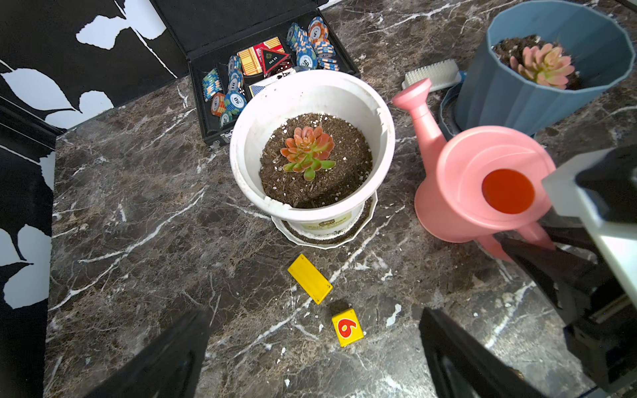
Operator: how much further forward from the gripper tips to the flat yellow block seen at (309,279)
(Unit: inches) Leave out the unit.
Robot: 6.0
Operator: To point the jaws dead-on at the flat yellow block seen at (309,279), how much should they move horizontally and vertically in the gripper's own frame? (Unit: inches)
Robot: left: 0.2, down: 5.5
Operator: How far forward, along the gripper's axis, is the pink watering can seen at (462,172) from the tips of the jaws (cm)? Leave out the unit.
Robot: 13.6
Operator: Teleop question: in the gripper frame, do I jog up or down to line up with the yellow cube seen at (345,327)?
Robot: down
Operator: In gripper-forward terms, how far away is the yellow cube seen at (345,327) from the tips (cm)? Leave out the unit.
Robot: 10.2
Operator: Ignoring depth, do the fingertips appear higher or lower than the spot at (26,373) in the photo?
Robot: higher
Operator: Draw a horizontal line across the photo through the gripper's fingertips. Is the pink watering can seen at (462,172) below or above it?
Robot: above
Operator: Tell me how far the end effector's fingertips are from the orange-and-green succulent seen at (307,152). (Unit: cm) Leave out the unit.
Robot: 17.2
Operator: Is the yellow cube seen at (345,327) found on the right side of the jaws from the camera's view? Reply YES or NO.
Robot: YES
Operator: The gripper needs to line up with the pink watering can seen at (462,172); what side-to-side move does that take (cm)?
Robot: right: 14.3
